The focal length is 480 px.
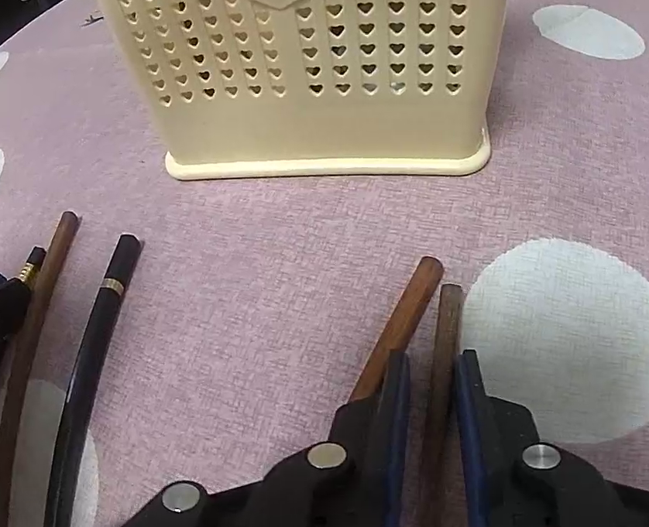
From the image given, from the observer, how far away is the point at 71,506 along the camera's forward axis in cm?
12.0

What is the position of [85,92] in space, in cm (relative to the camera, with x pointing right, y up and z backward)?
(-15.4, 10.1, -25.6)

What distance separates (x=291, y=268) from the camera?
15.8cm

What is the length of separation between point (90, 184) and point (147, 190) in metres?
0.036

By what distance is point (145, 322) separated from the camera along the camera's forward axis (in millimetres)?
155

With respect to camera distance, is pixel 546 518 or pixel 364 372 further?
pixel 364 372

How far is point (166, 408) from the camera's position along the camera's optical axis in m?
0.136

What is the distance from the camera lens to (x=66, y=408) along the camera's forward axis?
0.443ft

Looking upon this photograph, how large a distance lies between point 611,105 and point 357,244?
13.9 cm

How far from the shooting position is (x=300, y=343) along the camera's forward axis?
141 millimetres

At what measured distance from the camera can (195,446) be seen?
5.04 inches

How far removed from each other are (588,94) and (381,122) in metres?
0.112

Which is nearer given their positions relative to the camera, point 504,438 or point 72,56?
point 504,438

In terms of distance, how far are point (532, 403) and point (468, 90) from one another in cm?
9.9

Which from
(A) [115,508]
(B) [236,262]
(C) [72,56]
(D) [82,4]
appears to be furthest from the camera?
(D) [82,4]

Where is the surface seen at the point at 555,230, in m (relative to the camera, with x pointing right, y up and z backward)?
(0.078, 0.011, -0.149)

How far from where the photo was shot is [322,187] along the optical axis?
6.94 inches

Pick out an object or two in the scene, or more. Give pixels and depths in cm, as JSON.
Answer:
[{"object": "dark brown wooden chopstick", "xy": [448, 335], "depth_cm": 13.4}]
